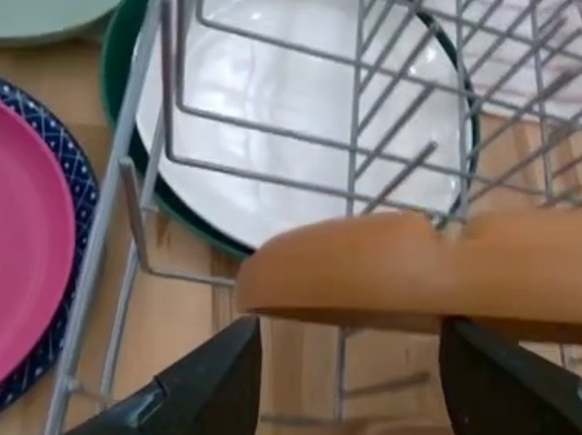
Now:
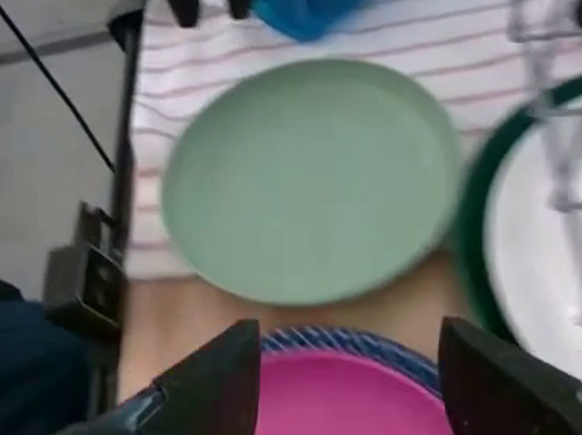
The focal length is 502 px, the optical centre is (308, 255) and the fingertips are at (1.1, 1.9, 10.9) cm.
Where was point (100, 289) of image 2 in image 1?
out of view
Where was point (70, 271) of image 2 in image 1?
out of view
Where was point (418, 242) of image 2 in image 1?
[60, 25]
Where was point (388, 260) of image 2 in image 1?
[24, 25]
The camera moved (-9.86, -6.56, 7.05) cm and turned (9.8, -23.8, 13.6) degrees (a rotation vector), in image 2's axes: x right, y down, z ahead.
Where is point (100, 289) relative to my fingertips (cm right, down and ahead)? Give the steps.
In image 1: out of view, so can't triangulate
Estimated depth ≈ 30.9 cm
Right of the camera = (x - centre x) · depth / focal length = (100 - 308) · 30.9 / 502 = -12.8 cm
Down from the camera = (y - centre y) · depth / focal length = (289 - 255) · 30.9 / 502 = 2.1 cm
Offset = (right, down, depth) - fingertips = (-12.8, 2.1, 30.9) - (1.1, 1.9, 10.9) = (-13.9, 0.2, 20.0) cm
If I closed now, would that point be between the fingertips? no
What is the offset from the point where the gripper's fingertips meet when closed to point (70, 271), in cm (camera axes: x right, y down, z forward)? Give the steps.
In image 1: out of view, so can't triangulate
Estimated depth ≈ 29.7 cm
Right of the camera = (x - centre x) · depth / focal length = (70 - 308) · 29.7 / 502 = -14.1 cm
Down from the camera = (y - centre y) · depth / focal length = (271 - 255) · 29.7 / 502 = 0.9 cm
Offset = (right, down, depth) - fingertips = (-14.1, 0.9, 29.7) - (1.1, 1.9, 10.9) = (-15.2, -1.0, 18.8) cm
If I closed now, would that point be between the fingertips? no
